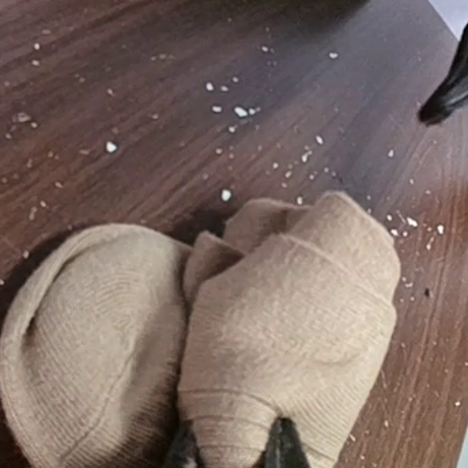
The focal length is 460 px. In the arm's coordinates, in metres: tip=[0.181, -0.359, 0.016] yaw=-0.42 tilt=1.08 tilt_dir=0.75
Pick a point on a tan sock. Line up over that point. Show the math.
Tan sock: at (291, 328)
Going straight down, the gripper lands at: (234, 440)
Offset right in the image ≈ 0.002 m
Offset up in the image ≈ 0.024 m
Image right, in the arm's axes = (cos(yaw), sin(yaw)) = (cos(-0.42), sin(-0.42)) = (0.913, -0.408)
Image up, in the arm's axes = (-sin(yaw), cos(yaw)) = (0.408, 0.913)
Move = offset right × image right + offset up × image up = 0.002 × (0.913, -0.408) + 0.024 × (0.408, 0.913) = (0.012, 0.021) m
Goal = tip + move = (0.181, -0.359) + (0.012, 0.021) = (0.193, -0.338) m
Distance to move = √(0.012² + 0.021²) = 0.024 m
Lined up before the move (within 0.02 m)? 0.024 ≥ 0.02, so no
